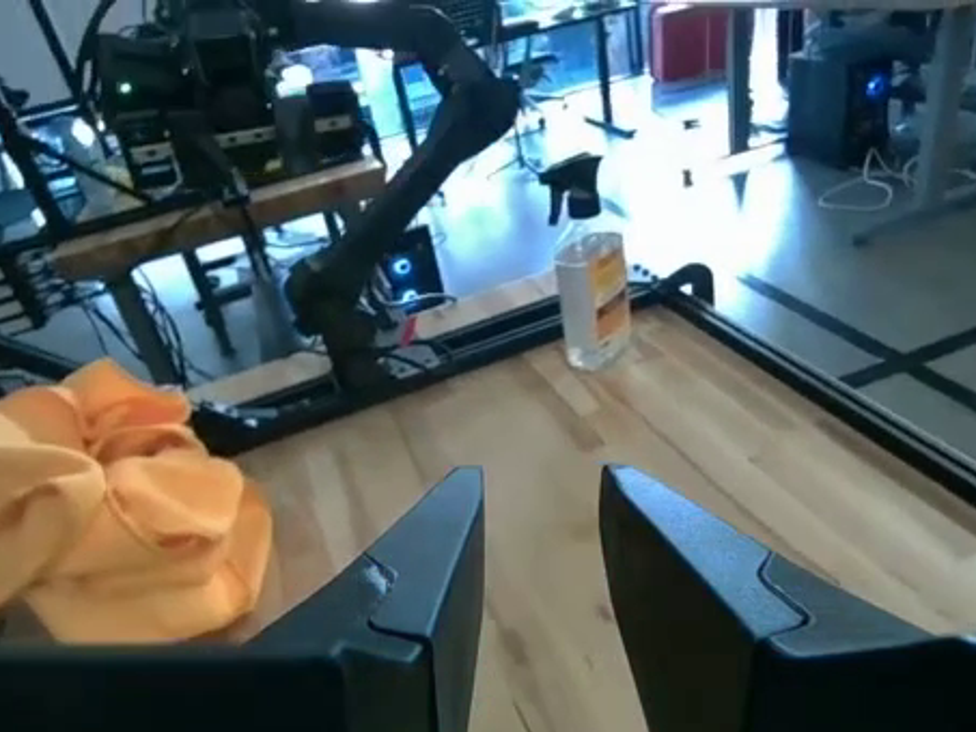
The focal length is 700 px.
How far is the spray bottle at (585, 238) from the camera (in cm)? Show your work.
Real size: about 21.9 cm
Opposite edges: (573, 157), (605, 363)
Size in the image = sqrt((605 - 573)^2 + (363 - 157)^2) = 208 px
Depth = focal length * real size / size in the image = 700 * 21.9 / 208 = 73.7 cm
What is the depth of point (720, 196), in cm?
342.5
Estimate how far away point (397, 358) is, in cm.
80.2
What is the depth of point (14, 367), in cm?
65.6
